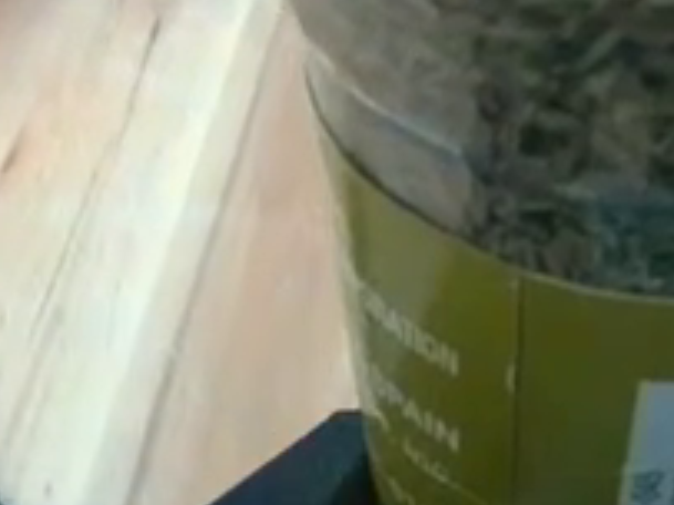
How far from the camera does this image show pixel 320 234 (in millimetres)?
260

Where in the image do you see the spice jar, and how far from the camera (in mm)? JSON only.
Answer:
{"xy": [655, 264], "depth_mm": 56}

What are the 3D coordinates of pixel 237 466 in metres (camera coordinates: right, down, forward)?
(-0.019, 0.043, 0.221)

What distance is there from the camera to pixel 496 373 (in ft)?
0.217

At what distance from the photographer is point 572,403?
6.5 centimetres

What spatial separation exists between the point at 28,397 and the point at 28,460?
0.57 inches

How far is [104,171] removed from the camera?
10.66 inches

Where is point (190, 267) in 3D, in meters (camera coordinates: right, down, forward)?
(-0.032, 0.004, 0.253)

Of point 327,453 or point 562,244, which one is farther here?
point 327,453

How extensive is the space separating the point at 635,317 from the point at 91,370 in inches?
7.48

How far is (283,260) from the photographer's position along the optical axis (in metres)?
0.254

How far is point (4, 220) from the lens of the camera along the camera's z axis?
0.260 metres

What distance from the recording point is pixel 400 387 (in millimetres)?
75

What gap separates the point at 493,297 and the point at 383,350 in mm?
14

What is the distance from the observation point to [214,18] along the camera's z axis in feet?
1.008
